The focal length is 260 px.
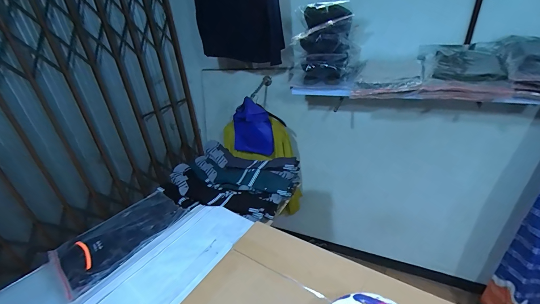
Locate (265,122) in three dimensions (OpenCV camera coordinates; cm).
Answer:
(-2.4, -17.1, 153.4)

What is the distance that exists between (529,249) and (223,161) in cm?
137.9

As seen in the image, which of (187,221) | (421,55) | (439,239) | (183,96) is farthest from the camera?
(183,96)

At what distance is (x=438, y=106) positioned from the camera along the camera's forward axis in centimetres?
143.0

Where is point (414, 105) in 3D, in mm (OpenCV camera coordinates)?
(818, -264, 1484)

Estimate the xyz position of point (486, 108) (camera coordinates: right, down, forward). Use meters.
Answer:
(1.085, -0.220, 1.312)

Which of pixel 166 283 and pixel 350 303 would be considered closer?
pixel 350 303

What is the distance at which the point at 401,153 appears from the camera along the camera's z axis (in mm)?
1644

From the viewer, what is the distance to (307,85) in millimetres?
1377

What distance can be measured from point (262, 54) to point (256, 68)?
4.60 inches

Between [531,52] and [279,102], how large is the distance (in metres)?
1.201

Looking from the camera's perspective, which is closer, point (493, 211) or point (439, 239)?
point (493, 211)

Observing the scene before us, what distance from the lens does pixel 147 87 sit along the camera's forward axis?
2.096 m

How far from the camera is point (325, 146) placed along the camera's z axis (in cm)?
175.3

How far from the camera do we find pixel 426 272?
64.30 inches

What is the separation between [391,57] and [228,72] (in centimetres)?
118.0

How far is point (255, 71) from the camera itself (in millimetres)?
1779

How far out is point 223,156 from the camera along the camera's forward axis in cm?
129.7

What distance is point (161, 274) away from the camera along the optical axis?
71.1cm

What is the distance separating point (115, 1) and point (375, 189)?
2.219 meters

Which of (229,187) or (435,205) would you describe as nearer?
(229,187)

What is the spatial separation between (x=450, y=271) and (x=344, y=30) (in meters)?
1.530

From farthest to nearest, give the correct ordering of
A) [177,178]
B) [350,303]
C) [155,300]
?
[177,178] > [155,300] > [350,303]
